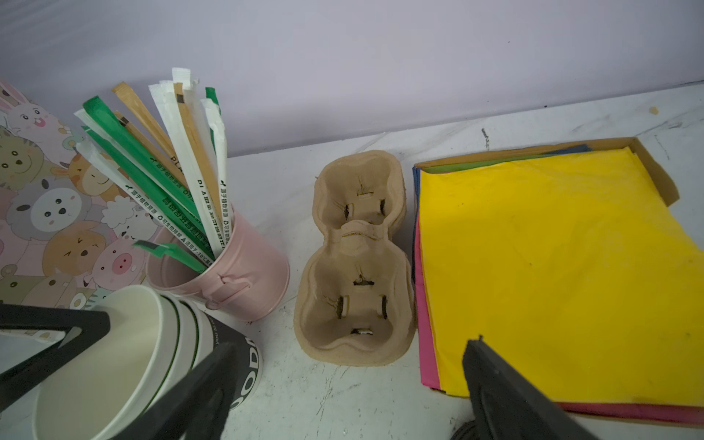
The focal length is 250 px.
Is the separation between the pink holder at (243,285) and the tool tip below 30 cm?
yes
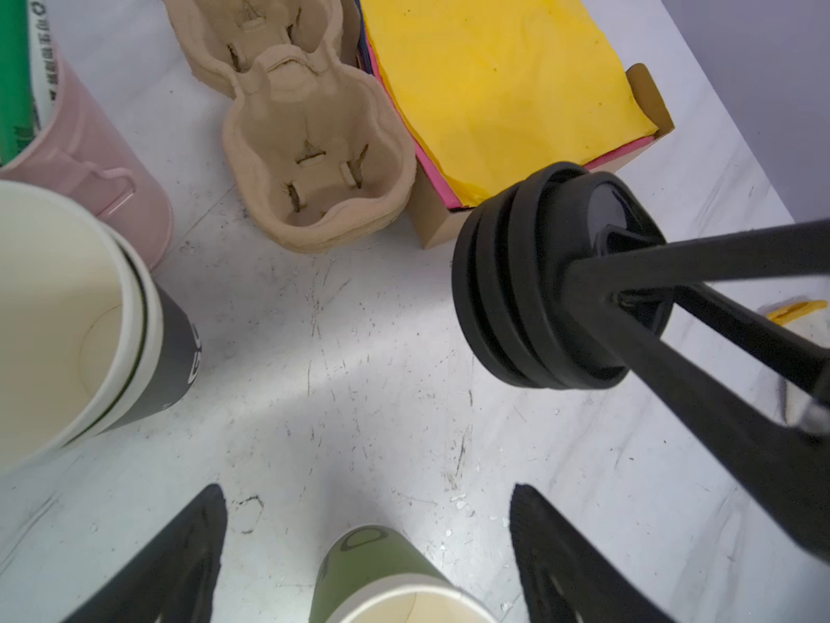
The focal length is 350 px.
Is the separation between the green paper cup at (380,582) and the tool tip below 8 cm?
yes
